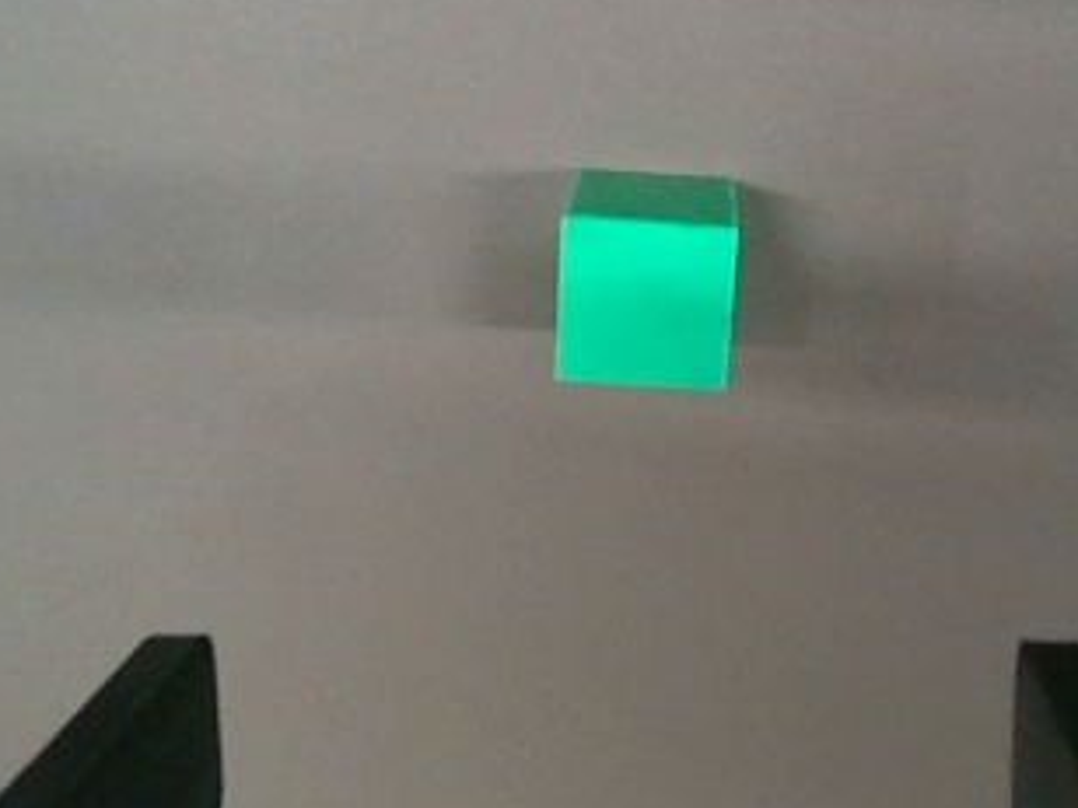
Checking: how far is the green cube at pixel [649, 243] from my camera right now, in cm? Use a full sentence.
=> The picture puts the green cube at pixel [649, 243] at a depth of 26 cm.
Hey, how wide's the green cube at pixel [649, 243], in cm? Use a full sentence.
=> To grasp the green cube at pixel [649, 243], the gripper must open about 3 cm.
